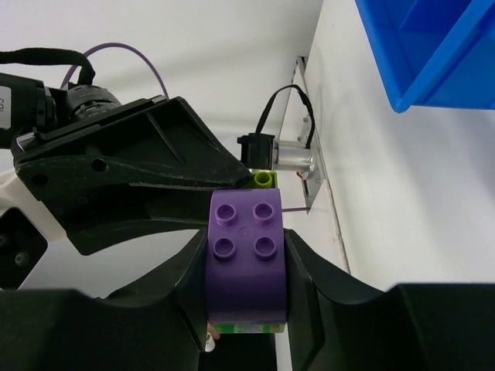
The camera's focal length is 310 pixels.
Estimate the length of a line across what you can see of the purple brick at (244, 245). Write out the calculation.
True size ≈ 5.6 cm
Endpoints: (242, 190), (247, 322)
Apparent size = √((247 − 242)² + (322 − 190)²) = 132 px
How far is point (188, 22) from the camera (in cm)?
76.5
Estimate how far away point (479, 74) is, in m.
0.176
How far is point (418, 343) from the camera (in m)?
0.034
